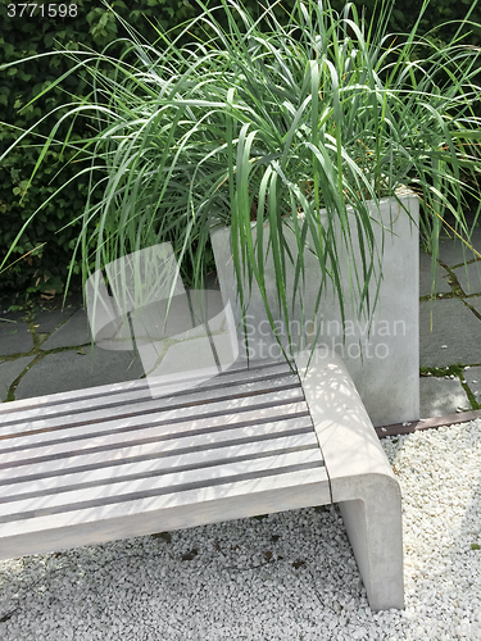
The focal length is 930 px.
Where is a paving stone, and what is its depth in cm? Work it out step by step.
Location: (78, 372)
Edges: (19, 382), (140, 362)
Span in the image = sqrt((140 - 19)^2 + (382 - 362)^2) = 123 px
Actual span ≈ 43.4 cm
Depth = focal length * actual span / span in the image = 930 * 43.4 / 123 = 328.1 cm
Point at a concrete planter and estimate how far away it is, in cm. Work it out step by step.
Location: (361, 346)
Edges: (214, 251), (417, 346)
Span in the image = sqrt((417 - 214)^2 + (346 - 251)^2) = 224 px
Actual span ≈ 62.1 cm
Depth = focal length * actual span / span in the image = 930 * 62.1 / 224 = 257.8 cm
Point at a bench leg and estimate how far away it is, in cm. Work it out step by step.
Location: (358, 474)
Edges: (320, 351), (396, 605)
Span in the image = sqrt((396 - 320)^2 + (605 - 351)^2) = 265 px
Actual span ≈ 60.9 cm
Depth = focal length * actual span / span in the image = 930 * 60.9 / 265 = 213.7 cm
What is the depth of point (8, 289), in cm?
410.7
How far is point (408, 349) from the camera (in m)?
2.622
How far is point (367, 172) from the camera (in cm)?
247.4
